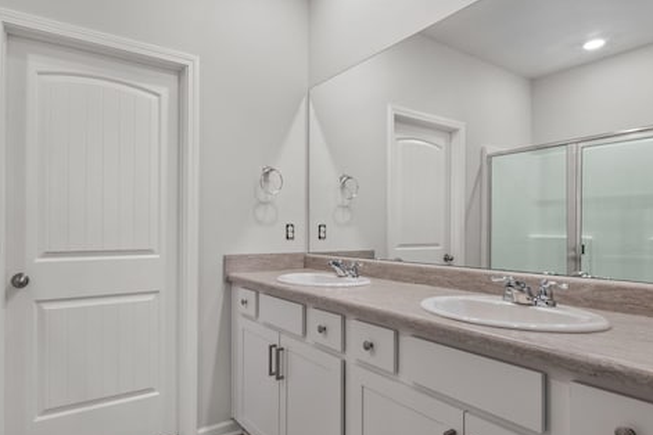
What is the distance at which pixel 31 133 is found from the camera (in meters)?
1.65

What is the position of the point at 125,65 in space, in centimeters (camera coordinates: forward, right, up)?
(192, -99, 74)

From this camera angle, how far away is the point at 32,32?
5.32ft

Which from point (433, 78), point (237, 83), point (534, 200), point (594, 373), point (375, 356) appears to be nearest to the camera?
point (594, 373)

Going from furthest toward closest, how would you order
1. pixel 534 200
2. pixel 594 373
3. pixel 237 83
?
1. pixel 237 83
2. pixel 534 200
3. pixel 594 373

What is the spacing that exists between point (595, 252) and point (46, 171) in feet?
6.93

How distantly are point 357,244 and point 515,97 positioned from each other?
3.31 feet

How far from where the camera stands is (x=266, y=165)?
233 centimetres

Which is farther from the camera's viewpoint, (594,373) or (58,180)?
(58,180)

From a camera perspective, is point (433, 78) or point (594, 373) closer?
point (594, 373)

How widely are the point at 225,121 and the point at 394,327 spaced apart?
1463 millimetres

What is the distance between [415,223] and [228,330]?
1.12 metres

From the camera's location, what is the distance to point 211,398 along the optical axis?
2109mm

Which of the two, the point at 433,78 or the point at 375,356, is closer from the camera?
the point at 375,356

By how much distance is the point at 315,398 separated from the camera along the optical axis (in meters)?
1.53

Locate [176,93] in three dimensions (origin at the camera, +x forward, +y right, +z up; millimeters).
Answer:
(2078, -786, 649)

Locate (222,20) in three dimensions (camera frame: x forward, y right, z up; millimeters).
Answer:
(2186, -570, 1074)

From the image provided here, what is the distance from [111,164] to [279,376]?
124 centimetres

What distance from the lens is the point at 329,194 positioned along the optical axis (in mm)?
2367

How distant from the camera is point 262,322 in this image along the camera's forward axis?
6.13 feet

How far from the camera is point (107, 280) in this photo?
1.85 meters

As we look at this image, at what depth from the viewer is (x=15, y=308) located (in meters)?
1.63

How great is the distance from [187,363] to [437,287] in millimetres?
1265
